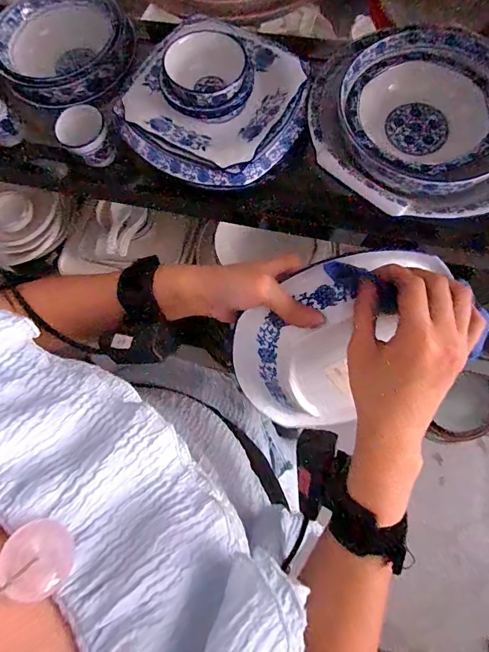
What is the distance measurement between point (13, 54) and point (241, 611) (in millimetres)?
743

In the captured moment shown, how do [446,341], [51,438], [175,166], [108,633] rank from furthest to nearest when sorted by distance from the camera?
1. [175,166]
2. [446,341]
3. [51,438]
4. [108,633]

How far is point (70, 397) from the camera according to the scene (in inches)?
9.67

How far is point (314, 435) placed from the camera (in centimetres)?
34.8

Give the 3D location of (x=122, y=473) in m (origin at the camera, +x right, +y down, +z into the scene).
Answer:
(-0.067, 0.080, 0.228)

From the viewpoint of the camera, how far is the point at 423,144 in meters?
0.486

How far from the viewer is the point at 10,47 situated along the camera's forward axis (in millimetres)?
547

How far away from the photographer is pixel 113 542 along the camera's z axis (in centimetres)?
21.0

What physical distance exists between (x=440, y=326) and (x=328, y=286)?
0.090 m

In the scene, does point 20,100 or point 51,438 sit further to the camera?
point 20,100

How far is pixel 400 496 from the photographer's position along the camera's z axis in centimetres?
29.1

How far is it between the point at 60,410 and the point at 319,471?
0.210m

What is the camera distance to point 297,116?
469mm

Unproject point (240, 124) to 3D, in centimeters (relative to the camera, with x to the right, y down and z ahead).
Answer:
(-0.5, -26.3, 47.1)

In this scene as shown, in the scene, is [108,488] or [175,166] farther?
[175,166]

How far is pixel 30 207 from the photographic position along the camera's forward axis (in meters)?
0.866

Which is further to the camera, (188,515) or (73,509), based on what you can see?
(188,515)

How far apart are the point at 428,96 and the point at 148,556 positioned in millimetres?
586

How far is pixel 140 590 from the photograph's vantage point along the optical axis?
0.621 feet

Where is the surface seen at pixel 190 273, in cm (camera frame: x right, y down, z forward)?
(-4.5, -4.5, 32.0)

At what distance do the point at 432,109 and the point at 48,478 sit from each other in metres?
0.581

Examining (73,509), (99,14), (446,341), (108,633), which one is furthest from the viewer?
(99,14)

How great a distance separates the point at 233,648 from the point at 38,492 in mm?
110
